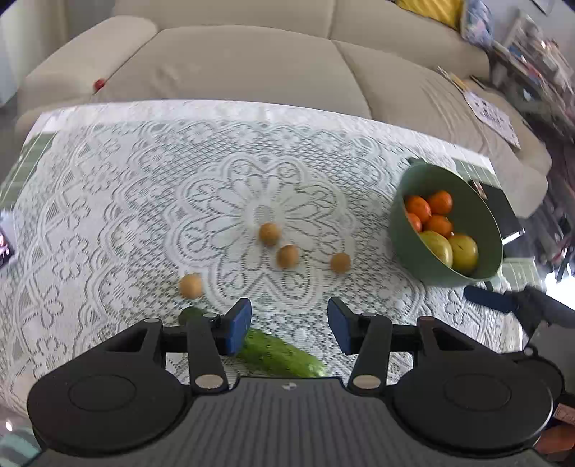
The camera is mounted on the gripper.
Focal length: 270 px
Nudging the orange at <440, 201> so it sits nearer the image's vertical centre line means moving it which way, left or right?
left
Reading this photo right to left, which comes first, the small brown round fruit at <288, 255> or the orange at <440, 201>?
the orange
If the green bowl at <472, 218> slid sideways at a constant speed, which way, right or left, would get it out of the photo later?
left
Where would you grab the green bowl at <472, 218>, its left or right side, to pull it in toward the middle of the image?
left
